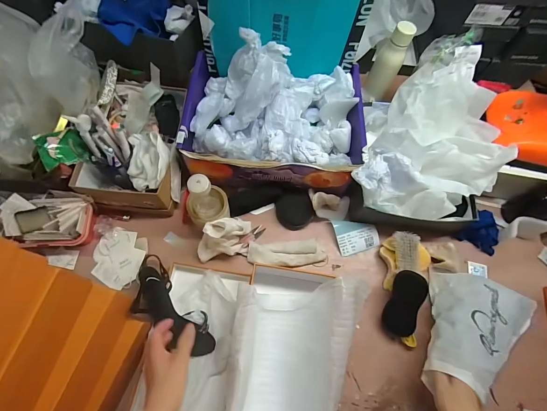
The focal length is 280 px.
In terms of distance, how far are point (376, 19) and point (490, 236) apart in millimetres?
646

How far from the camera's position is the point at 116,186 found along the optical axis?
667mm

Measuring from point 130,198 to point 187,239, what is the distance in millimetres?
154

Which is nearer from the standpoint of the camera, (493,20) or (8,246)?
(8,246)

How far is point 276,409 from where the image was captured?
511 millimetres

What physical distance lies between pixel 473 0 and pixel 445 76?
0.250 m

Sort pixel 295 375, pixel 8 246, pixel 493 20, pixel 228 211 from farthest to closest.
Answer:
pixel 493 20
pixel 228 211
pixel 295 375
pixel 8 246

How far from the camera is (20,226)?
568mm

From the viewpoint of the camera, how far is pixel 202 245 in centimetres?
61.7

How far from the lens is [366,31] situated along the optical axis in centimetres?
80.4

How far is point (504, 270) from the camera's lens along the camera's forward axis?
2.401 feet

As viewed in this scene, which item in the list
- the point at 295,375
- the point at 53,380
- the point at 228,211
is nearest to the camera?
the point at 53,380

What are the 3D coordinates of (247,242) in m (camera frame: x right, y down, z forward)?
(-0.061, 0.085, 0.645)

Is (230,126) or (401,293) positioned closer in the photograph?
(401,293)

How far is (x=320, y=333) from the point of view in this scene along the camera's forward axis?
512mm

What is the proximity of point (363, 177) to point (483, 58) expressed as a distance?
2.108 feet

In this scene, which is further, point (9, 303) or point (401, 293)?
point (401, 293)

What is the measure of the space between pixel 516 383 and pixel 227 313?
2.263ft

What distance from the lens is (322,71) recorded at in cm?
68.9

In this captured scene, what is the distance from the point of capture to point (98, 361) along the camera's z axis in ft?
1.455

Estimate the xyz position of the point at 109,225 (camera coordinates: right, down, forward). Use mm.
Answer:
(-375, 45, 639)

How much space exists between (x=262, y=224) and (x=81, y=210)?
389mm

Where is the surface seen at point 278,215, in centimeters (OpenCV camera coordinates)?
(1.3, 2.5, 68.3)
